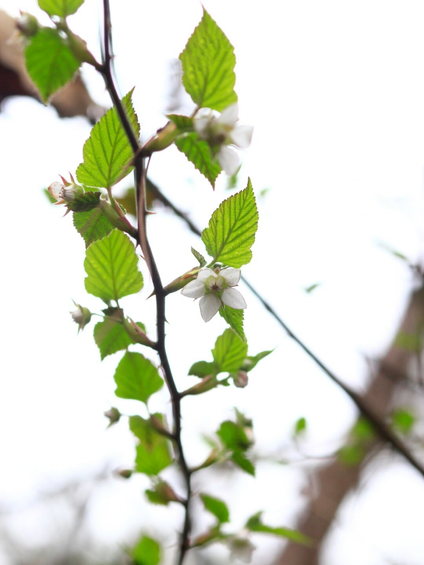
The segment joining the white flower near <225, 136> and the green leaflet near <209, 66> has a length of 30 millimetres.
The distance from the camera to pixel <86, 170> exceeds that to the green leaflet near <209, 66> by 39 millimetres.
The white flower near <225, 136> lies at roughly 259 millimetres from the camera.
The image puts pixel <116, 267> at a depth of 296 millimetres.
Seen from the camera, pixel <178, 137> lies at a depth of 261 millimetres.
